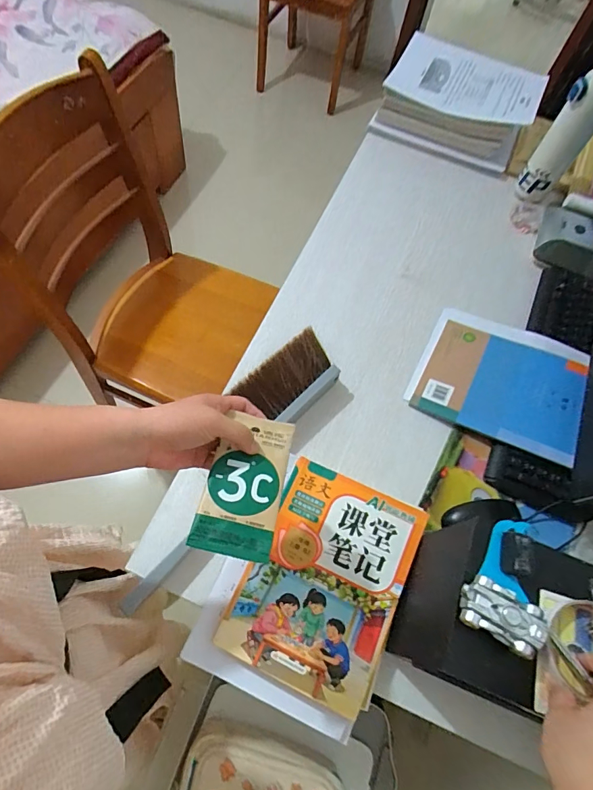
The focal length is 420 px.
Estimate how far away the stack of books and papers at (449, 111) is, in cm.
85.4
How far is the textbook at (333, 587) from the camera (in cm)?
53.0
